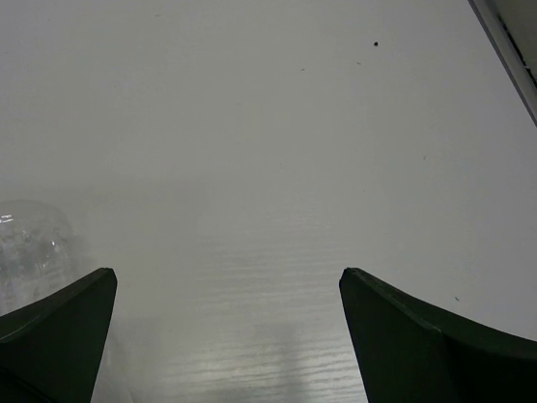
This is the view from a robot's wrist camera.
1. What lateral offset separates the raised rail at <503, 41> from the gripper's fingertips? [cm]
right: 25.2
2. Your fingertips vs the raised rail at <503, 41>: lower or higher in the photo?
lower
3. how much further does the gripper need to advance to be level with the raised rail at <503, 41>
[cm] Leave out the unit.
26.8
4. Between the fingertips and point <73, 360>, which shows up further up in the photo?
the fingertips
